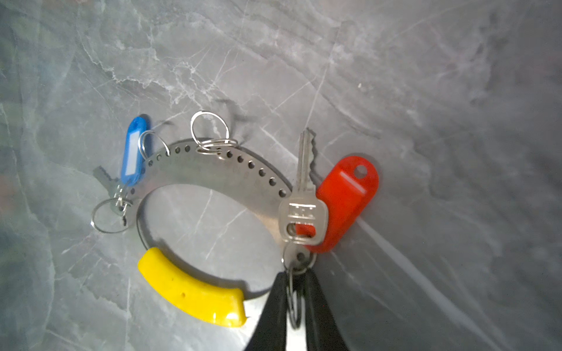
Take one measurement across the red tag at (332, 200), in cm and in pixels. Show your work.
Physical size: about 2.2 cm
Opposite edges: (318, 189), (356, 218)
Apparent size = sqrt((356 - 318)^2 + (218 - 189)^2) = 48 px
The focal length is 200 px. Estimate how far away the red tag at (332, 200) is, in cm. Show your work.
Depth = focal length * physical size / apparent size = 200 * 2.2 / 48 = 9.2 cm
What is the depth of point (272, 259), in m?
0.11
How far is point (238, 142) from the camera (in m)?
0.12
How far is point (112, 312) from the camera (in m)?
0.14
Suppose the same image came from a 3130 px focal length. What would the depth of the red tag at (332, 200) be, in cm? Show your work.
Depth = focal length * physical size / apparent size = 3130 * 2.2 / 48 = 143.5 cm
